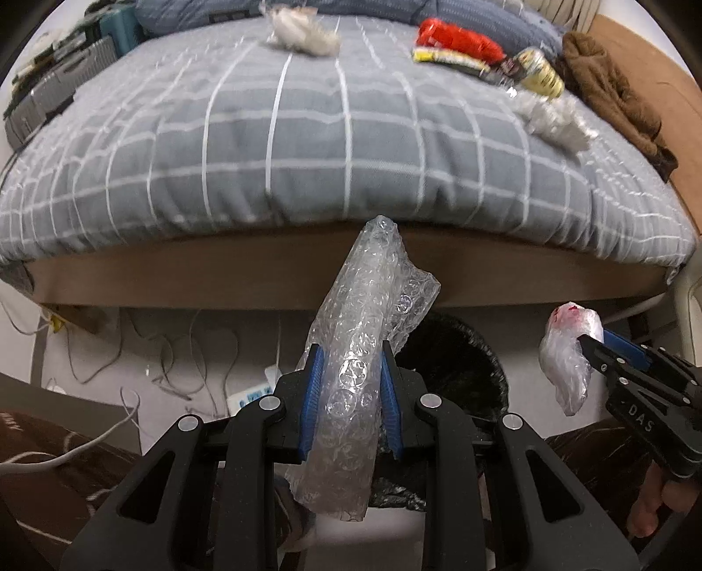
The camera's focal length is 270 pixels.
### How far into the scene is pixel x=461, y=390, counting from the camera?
Roughly 408 mm

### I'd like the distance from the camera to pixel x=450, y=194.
Roughly 167 mm

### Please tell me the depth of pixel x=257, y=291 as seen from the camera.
Roughly 311 mm

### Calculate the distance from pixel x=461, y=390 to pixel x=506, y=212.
Roughly 335 mm

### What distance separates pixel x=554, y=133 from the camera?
Roughly 150 mm

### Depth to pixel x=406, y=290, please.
Roughly 155 mm

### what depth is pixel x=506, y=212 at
Roughly 176 mm

